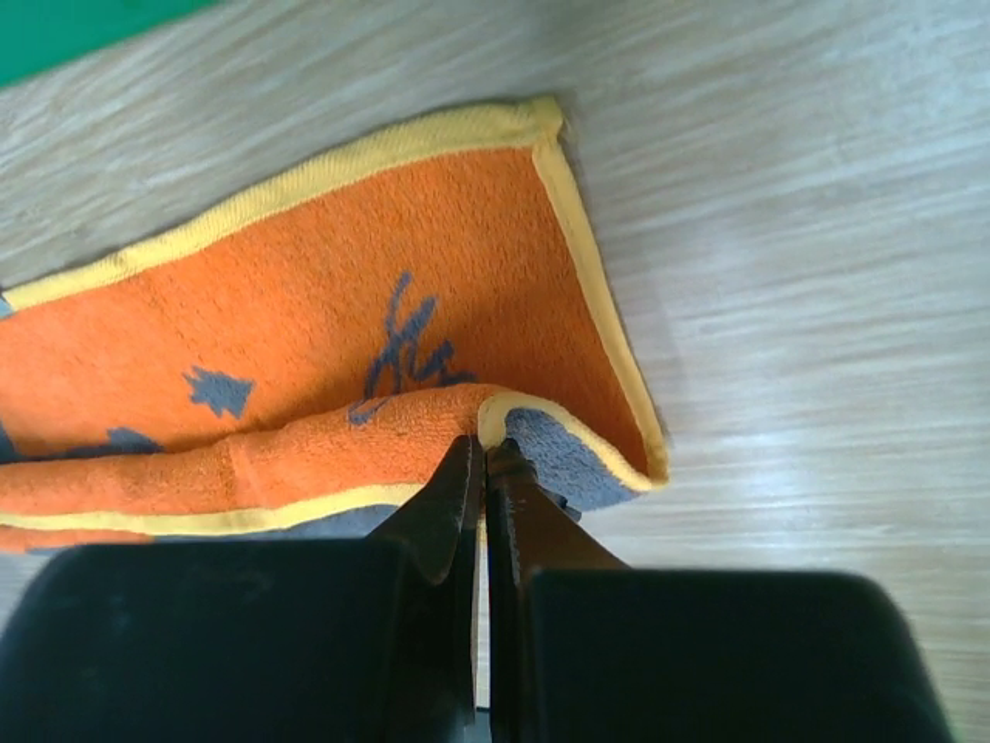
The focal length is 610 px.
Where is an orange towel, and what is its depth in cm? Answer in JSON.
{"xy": [273, 364], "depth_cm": 22.1}
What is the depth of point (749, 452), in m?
0.190
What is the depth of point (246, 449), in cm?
22.7
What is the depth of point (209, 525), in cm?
24.4
